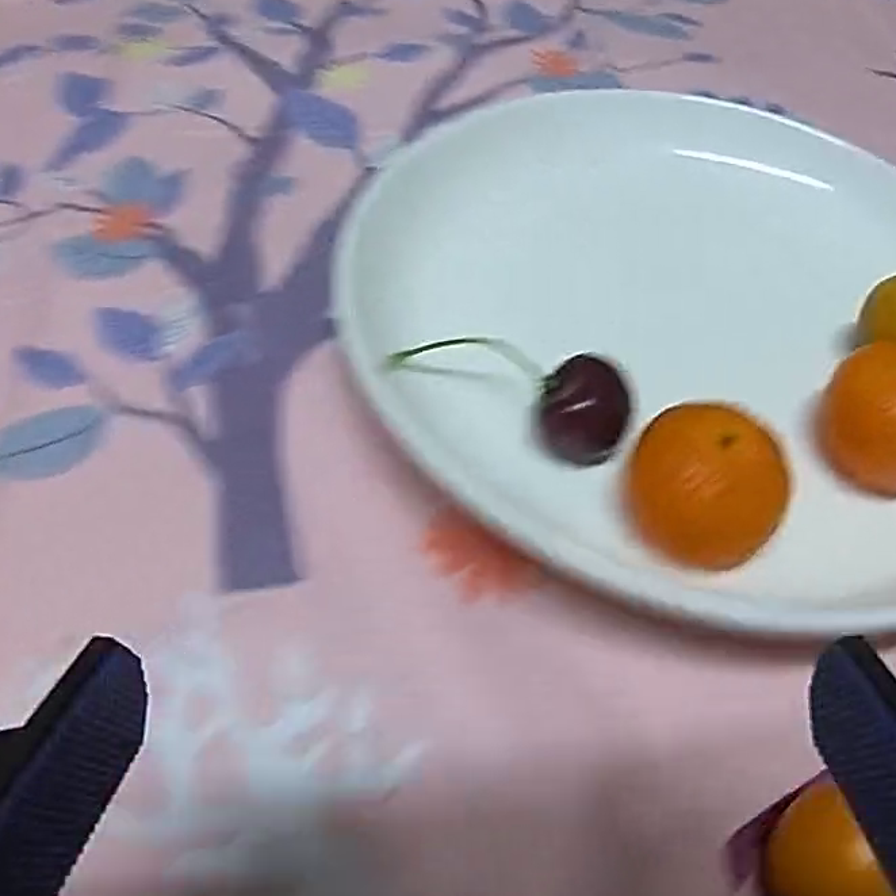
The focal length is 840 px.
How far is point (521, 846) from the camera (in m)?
0.173
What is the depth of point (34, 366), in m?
0.257
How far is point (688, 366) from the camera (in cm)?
27.0
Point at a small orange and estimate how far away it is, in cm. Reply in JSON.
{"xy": [708, 471], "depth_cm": 19.9}
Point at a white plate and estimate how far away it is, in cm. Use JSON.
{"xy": [701, 245], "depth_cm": 31.3}
